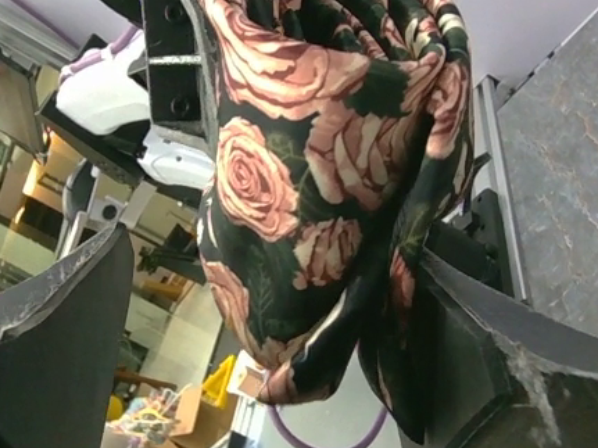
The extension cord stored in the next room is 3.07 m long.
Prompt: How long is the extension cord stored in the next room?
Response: 3.07 m

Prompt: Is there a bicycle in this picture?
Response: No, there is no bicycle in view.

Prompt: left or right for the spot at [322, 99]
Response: right

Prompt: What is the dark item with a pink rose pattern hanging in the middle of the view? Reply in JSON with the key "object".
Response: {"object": "floral fabric"}

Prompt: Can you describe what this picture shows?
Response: A piece of dark cloth printed with pink roses hangs near a gripper's dark jaws, with white and black robotic equipment and a cluttered room behind it.

